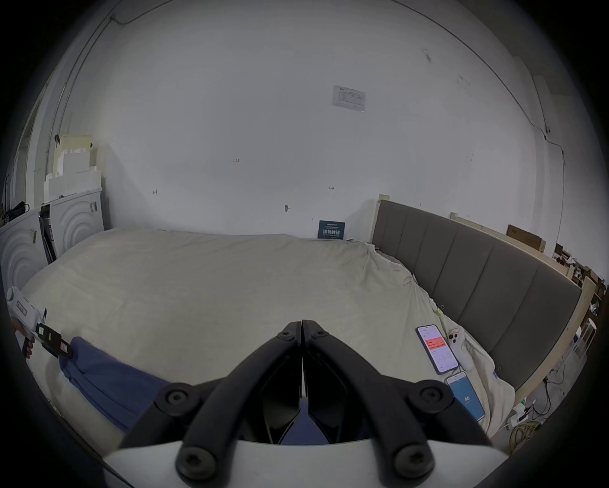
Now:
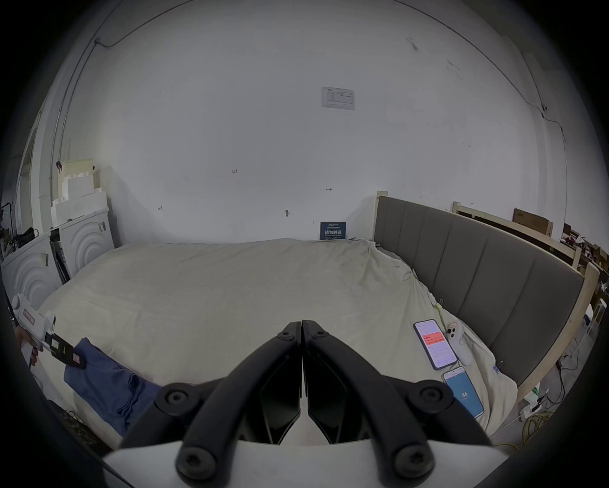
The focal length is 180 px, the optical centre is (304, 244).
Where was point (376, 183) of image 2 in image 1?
[377, 186]
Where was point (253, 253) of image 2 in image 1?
[250, 247]
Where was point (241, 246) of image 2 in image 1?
[236, 238]
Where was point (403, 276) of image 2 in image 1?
[404, 281]
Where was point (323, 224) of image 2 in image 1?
[321, 223]
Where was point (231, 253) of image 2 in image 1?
[226, 245]
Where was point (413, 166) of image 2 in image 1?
[416, 174]
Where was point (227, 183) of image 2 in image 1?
[228, 172]
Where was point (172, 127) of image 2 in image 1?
[177, 110]
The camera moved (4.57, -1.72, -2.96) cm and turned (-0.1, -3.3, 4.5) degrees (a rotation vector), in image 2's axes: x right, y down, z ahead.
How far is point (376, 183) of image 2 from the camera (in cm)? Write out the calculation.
Same point in image 1: (377, 186)
Lens distortion: too large to triangulate
Estimated depth ≈ 112.8 cm
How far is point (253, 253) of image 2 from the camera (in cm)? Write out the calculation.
Same point in image 1: (250, 247)
Lens distortion: small
Without the rotation = (250, 247) rotated by (0.1, 3.3, -4.5) degrees = (261, 250)
Parallax in x = 261 - 253 = 8 px, too small to triangulate
Estimated depth ≈ 94.5 cm
